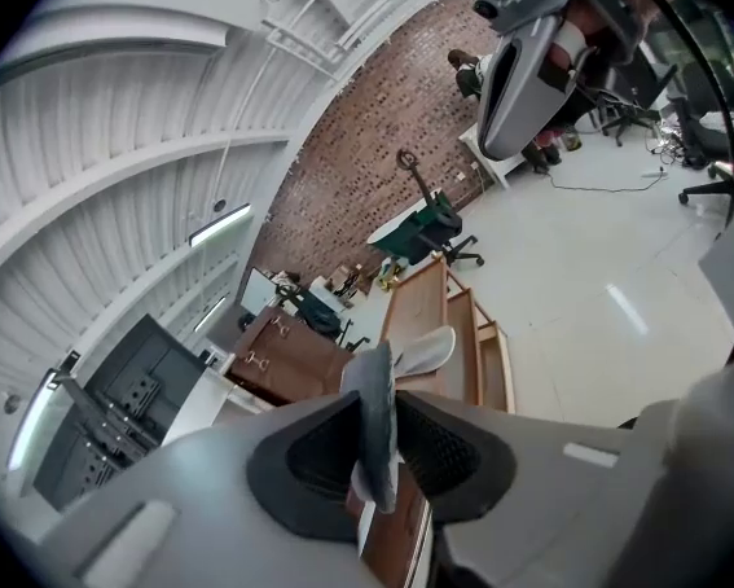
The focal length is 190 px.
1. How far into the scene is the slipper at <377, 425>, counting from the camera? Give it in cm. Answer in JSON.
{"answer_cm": 8.7}
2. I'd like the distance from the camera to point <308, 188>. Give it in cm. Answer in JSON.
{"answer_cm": 294.9}
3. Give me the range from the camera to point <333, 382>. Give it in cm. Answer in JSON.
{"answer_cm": 62.3}
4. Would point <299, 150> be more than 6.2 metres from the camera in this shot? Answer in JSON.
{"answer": false}
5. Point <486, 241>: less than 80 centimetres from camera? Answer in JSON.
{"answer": false}
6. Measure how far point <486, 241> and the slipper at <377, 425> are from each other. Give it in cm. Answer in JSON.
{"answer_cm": 204.3}
